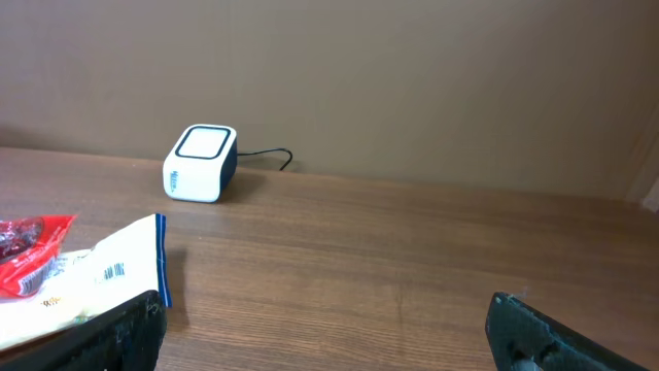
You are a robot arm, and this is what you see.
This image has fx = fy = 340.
Input: need to line the fingers up with the printed barcode at (115,269), which way, left or right?
Output: left
Input: Need depth of the printed barcode at (115,269) from the camera. Use centimeters.
Output: 30.3
